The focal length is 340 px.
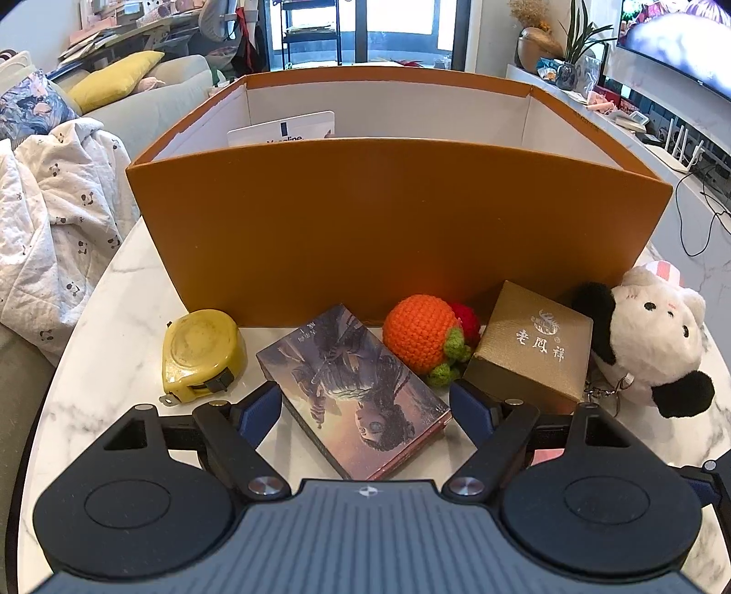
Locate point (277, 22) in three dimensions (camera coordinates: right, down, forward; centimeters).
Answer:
(-71.7, -223.8, 192.2)

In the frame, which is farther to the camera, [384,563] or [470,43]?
[470,43]

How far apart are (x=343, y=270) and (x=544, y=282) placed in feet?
0.382

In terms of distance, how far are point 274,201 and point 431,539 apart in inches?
5.45

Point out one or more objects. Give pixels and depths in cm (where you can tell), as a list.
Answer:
- black-and-white plush toy (648, 338): 13.6 cm
- gold gift box (532, 352): 14.7 cm
- white card (283, 128): 15.7 cm
- panda-print blanket (55, 219)
- large orange box (392, 219): 15.1 cm
- picture-covered book (352, 384): 16.0 cm

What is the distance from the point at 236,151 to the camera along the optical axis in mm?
123

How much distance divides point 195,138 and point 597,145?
0.950 feet

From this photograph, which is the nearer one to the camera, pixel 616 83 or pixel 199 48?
pixel 616 83

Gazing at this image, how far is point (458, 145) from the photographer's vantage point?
0.124 m

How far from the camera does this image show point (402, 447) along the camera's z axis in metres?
0.140

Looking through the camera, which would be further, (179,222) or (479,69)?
(479,69)

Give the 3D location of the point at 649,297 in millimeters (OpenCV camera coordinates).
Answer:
(163, -5, 148)

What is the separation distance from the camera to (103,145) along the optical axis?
1.853 feet

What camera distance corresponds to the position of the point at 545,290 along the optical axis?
0.188m

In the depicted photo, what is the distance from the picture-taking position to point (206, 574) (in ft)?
0.118

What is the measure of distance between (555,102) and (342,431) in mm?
320

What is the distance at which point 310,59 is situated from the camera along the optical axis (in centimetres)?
217.7

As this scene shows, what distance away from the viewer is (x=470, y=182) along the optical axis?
5.36 inches
